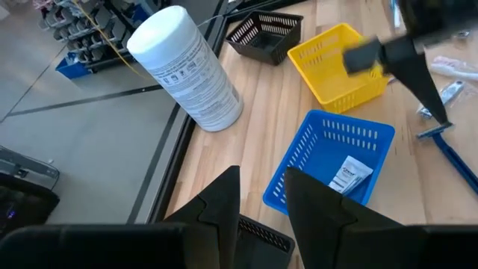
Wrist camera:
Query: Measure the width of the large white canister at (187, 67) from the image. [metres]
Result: 0.100 m
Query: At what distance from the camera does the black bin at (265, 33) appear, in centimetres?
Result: 59.7 cm
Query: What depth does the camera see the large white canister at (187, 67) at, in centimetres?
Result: 36.5 cm
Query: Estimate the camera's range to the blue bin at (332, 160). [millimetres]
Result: 356 mm
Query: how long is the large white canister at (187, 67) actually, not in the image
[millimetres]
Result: 227 mm
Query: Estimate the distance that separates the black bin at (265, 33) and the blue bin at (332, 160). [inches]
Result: 15.1 in
